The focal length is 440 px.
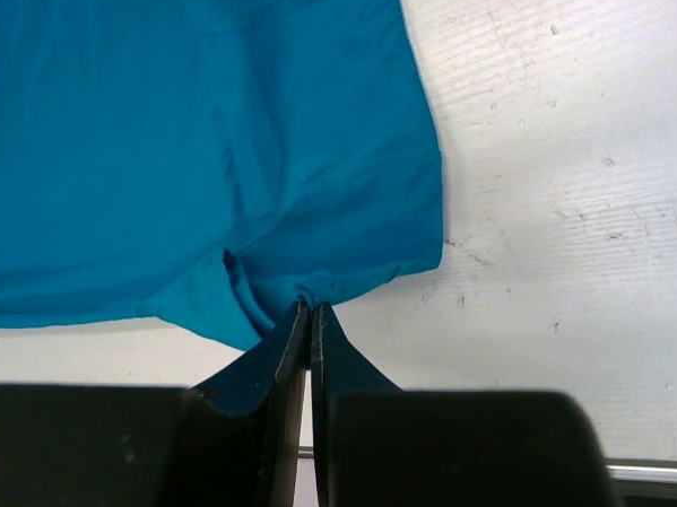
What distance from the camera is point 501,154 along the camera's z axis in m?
0.23

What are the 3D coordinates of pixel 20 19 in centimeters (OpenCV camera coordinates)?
(-23.2, -17.1, 31.9)

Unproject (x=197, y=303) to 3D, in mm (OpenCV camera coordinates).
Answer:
(-105, 37, 327)

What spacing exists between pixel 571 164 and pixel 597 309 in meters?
0.08

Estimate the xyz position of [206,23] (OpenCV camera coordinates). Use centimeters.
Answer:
(-7.9, -13.8, 26.4)

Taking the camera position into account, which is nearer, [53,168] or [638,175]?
[638,175]

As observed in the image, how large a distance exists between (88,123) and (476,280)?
0.29 m

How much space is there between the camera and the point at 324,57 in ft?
0.80

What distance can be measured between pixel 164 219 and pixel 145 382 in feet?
0.53

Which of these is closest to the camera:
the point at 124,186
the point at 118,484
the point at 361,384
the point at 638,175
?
the point at 118,484

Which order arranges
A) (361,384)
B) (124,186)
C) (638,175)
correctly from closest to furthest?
1. (361,384)
2. (638,175)
3. (124,186)

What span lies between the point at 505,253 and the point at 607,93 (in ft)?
0.29

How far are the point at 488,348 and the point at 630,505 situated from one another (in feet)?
0.39

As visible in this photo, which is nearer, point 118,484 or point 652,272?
point 118,484

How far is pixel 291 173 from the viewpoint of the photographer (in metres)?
0.27

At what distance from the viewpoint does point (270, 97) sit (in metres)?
0.26

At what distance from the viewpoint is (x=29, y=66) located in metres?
0.33

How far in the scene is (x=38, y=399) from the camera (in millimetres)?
33

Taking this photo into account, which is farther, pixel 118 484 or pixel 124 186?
pixel 124 186

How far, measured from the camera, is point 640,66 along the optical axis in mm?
197

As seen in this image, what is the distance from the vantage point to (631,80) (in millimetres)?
199

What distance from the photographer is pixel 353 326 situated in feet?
0.95

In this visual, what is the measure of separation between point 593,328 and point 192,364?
0.938 ft
